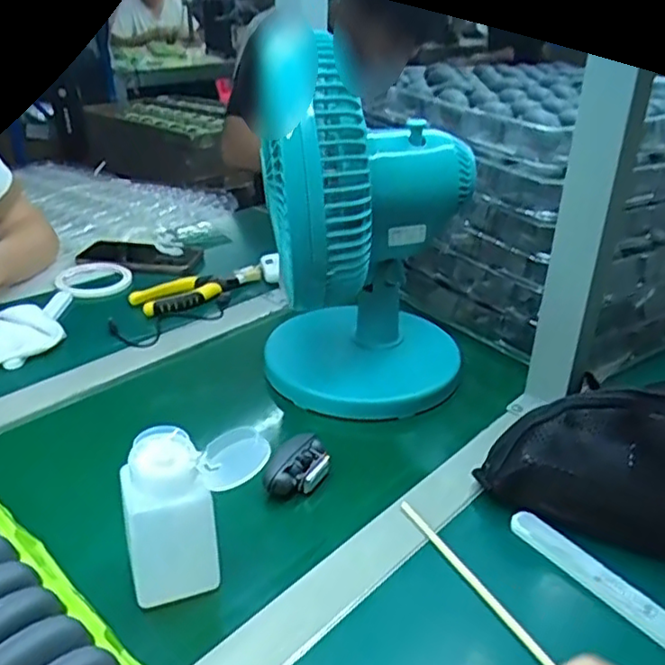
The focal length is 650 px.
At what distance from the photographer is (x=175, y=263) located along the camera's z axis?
883 millimetres

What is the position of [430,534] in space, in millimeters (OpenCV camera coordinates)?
(69, 143, 461)

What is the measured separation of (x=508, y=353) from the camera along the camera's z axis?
0.694 meters

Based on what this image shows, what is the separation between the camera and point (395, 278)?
64.0 centimetres

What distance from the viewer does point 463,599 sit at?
0.417 metres

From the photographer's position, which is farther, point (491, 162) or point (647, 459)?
point (491, 162)

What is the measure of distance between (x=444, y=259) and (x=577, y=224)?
22.0cm

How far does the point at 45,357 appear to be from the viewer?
2.214 ft

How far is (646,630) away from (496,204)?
40.1 cm

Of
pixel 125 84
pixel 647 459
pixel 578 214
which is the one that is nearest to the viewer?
pixel 647 459

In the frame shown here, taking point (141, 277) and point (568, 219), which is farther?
point (141, 277)

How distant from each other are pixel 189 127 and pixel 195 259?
1.249m

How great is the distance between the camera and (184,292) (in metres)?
0.794

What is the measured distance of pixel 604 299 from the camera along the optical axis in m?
0.614

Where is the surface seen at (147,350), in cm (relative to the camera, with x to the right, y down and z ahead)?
(-19.6, 2.0, 68.9)

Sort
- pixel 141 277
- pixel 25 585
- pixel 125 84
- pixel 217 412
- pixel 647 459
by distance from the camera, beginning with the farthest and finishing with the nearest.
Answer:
pixel 125 84 → pixel 141 277 → pixel 217 412 → pixel 647 459 → pixel 25 585

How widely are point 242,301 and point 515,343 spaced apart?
0.328 metres

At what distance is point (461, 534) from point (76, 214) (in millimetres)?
853

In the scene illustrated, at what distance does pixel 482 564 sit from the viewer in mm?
487

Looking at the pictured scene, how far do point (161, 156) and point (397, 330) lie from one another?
142.0 cm

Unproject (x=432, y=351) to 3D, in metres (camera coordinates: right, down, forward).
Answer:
(0.103, 0.020, 0.675)

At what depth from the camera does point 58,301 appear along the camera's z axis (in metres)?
0.756

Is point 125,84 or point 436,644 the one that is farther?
point 125,84
